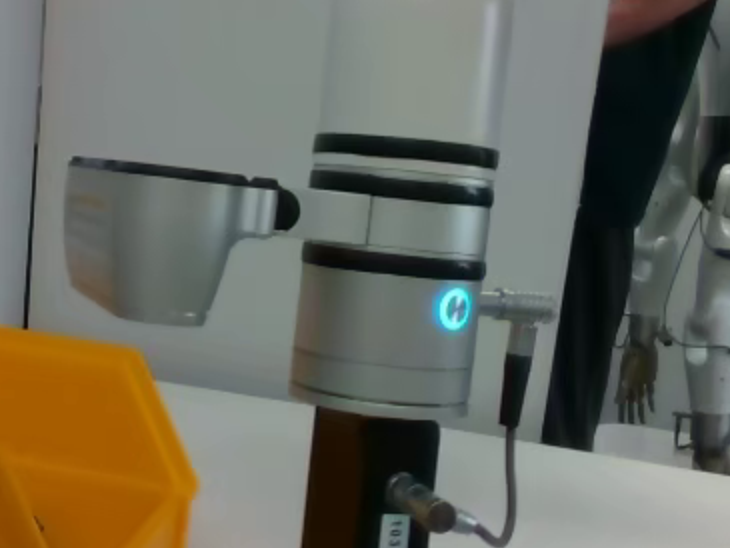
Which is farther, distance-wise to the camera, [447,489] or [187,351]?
[187,351]

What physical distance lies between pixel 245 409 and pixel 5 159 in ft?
0.811

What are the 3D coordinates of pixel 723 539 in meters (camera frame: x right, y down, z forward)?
(0.201, 0.151, 0.726)

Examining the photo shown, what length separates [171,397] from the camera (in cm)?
84.9

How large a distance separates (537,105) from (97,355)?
0.401 meters

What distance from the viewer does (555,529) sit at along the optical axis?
28.00 inches

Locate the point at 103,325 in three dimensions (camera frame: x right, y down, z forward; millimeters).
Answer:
(-200, 39, 917)

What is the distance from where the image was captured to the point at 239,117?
86.7 centimetres

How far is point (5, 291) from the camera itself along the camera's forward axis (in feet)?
2.903

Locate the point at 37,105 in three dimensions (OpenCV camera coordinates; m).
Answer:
(-0.243, -0.126, 0.886)

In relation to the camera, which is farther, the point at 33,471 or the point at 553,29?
the point at 553,29

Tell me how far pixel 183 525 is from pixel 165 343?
14.71 inches

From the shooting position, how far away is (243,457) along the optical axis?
759mm

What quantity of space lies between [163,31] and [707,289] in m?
1.312

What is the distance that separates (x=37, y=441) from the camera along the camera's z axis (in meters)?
0.559

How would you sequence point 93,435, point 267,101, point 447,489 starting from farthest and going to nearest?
point 267,101 → point 447,489 → point 93,435

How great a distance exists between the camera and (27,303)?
0.922 meters

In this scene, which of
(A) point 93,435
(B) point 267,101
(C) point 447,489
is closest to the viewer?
(A) point 93,435

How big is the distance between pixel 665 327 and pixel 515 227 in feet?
5.373

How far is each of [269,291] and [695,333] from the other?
1.200 metres

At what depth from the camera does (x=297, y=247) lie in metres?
0.883

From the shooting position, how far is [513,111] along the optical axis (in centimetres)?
83.7

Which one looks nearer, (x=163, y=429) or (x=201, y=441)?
(x=163, y=429)
